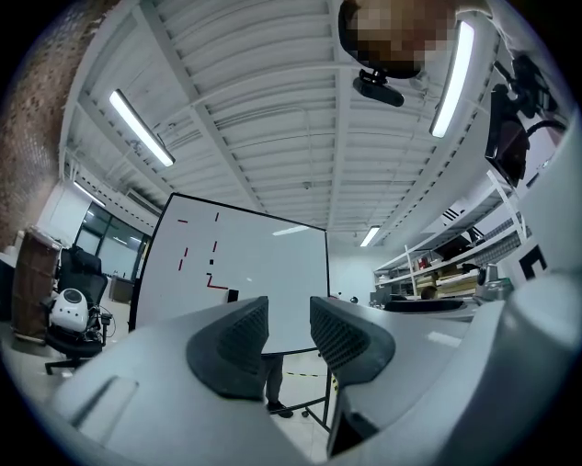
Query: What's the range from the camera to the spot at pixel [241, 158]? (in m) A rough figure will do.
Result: It's roughly 1.84 meters from the lens.
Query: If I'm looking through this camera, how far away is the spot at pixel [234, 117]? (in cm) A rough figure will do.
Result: Maybe 127 centimeters.
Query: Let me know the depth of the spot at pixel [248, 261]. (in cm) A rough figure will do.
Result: The depth is 81 centimeters.
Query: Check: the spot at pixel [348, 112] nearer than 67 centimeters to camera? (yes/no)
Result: no
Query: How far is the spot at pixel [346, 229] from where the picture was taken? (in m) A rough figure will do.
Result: It's roughly 3.59 meters from the lens.
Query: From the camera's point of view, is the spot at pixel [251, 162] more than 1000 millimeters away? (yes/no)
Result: yes
